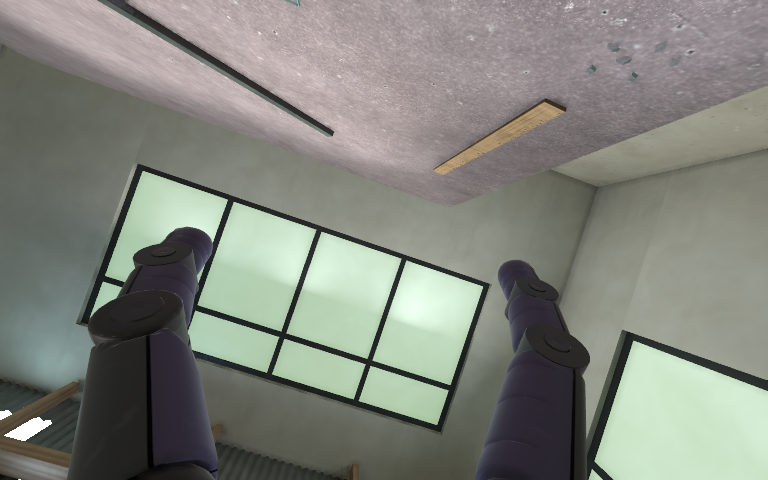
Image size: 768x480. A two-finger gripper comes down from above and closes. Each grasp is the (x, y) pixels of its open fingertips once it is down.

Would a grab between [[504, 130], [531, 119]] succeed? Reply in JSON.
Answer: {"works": false, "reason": "too_narrow"}

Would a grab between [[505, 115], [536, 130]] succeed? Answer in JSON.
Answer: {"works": true}

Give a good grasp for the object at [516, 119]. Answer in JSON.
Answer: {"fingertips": [[496, 119], [533, 134]]}

